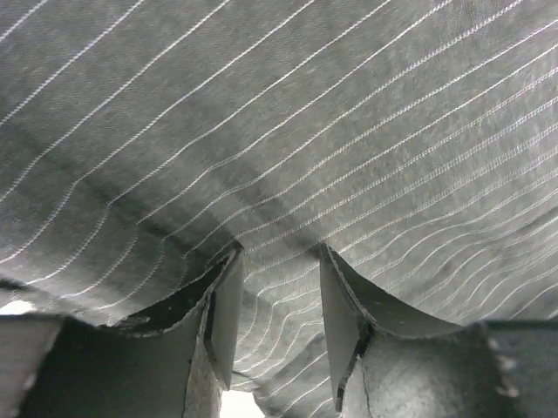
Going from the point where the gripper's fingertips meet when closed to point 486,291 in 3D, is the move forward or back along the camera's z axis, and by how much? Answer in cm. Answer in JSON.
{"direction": "forward", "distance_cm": 3.6}

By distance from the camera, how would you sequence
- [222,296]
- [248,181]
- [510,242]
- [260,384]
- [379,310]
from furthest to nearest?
[260,384] > [510,242] > [248,181] > [222,296] > [379,310]

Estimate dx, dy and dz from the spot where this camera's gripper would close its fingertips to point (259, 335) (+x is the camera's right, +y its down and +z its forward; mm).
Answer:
(-10, 42, 16)

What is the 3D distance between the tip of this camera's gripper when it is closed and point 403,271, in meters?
0.061

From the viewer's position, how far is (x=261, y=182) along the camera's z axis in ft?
0.406

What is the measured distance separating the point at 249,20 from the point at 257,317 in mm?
122

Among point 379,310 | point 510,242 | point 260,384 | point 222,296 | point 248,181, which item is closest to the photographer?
point 379,310

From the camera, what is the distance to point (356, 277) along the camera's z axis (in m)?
0.105

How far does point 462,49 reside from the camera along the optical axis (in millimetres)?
109

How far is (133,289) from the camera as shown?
12.1 cm

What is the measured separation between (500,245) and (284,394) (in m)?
0.143

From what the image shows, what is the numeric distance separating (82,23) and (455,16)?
10.6 centimetres

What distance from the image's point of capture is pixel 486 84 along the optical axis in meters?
0.118

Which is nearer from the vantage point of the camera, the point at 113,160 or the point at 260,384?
the point at 113,160

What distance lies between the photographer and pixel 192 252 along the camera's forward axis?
0.136 metres

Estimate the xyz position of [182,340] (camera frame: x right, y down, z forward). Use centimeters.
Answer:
(-1.8, 2.3, 6.1)

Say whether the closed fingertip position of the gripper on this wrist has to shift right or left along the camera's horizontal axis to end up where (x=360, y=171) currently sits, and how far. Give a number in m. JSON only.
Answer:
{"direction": "right", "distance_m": 0.031}

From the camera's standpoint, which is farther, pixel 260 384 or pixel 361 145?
pixel 260 384

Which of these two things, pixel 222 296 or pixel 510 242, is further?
pixel 510 242

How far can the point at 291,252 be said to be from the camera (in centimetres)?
14.6

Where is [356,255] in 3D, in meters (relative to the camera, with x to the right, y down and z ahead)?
(0.032, 0.020, 0.151)

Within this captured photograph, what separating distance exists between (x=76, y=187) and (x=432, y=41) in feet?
0.398

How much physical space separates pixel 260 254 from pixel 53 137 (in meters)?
0.083

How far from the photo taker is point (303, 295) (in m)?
0.161

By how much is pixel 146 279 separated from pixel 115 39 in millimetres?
78

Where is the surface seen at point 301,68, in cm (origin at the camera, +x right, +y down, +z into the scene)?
(0.5, -4.4, 10.4)

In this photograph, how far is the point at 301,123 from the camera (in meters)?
0.114
